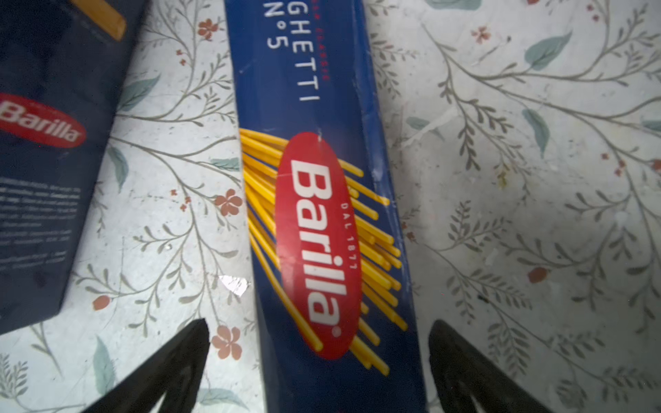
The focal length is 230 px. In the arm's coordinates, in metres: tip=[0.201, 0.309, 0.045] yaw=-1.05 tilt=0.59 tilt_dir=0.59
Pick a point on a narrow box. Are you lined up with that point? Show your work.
Narrow box: at (314, 214)
Spot straight below the gripper: (315, 333)
Offset right in the picture ≈ -0.001 m
Offset up in the picture ≈ 0.045 m
Picture right, in the arm's axes = (cos(yaw), sin(yaw)) = (cos(-1.05), sin(-1.05)) = (0.498, -0.867)
Picture up, in the arm's axes = (-sin(yaw), cos(yaw)) = (0.867, 0.498)
Move = offset right × picture right + offset up × picture up = -0.001 × (0.498, -0.867) + 0.045 × (0.867, 0.498) = (0.039, 0.023) m
Target = tip + move = (0.201, 0.309) + (0.039, 0.023) = (0.240, 0.332) m
Distance to move = √(0.039² + 0.023²) = 0.045 m
Lined up (within 0.02 m)? 0.045 ≥ 0.02, so no
